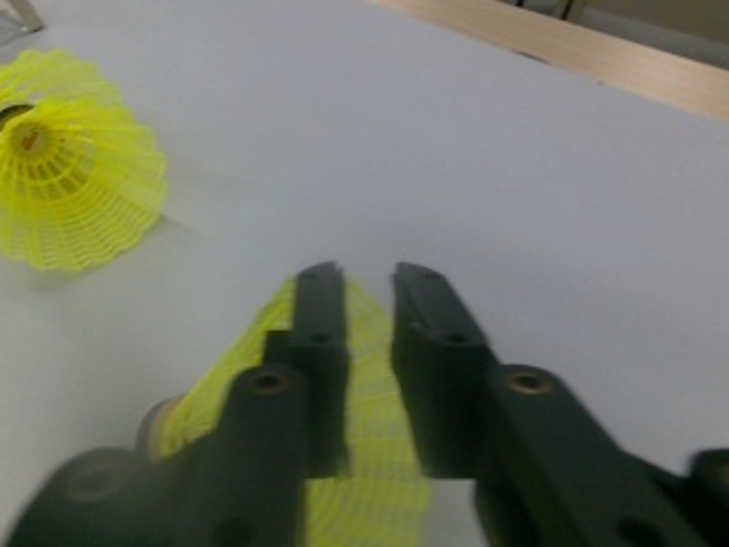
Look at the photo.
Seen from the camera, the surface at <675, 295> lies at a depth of 0.203 metres.
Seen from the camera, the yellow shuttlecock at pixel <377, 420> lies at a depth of 0.154 metres.
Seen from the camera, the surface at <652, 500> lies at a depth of 0.053 metres.
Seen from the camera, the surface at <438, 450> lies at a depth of 0.083 metres.
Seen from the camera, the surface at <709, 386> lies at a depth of 0.181 metres.
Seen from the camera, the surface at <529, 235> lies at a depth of 0.216 metres.
